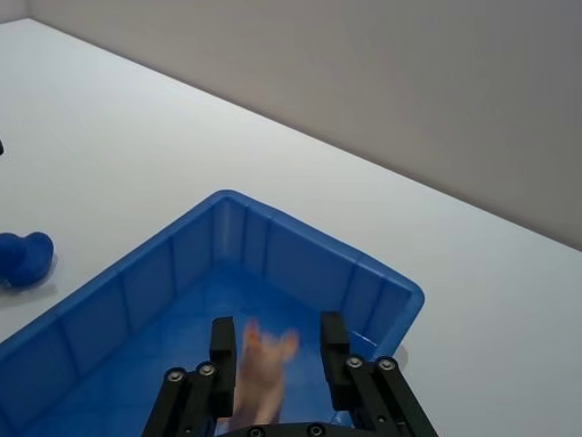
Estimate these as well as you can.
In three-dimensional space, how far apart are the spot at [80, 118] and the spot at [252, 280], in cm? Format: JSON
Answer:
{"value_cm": 34.7}
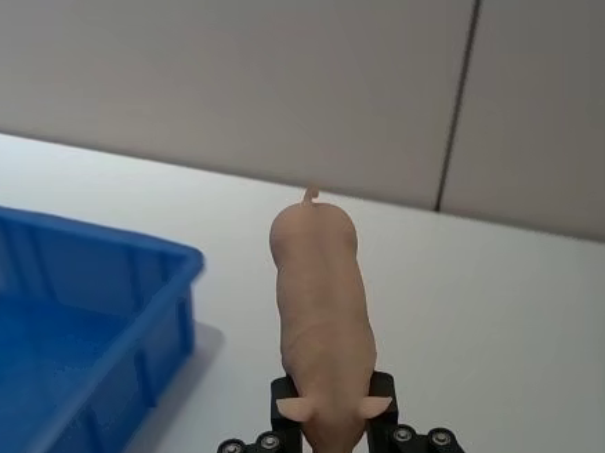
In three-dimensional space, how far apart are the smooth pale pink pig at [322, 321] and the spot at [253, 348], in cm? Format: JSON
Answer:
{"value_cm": 21.4}
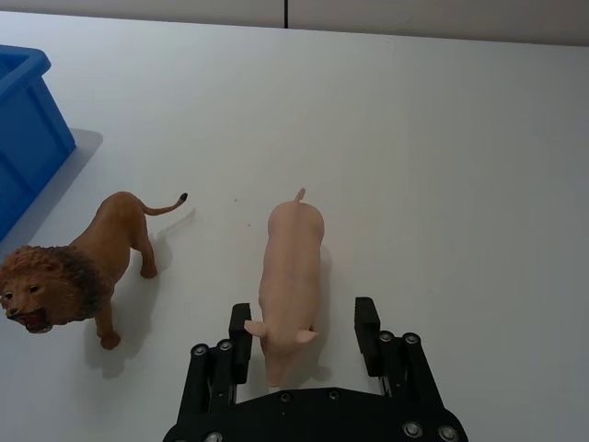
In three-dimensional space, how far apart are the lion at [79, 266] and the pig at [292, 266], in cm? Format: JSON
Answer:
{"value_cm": 8.9}
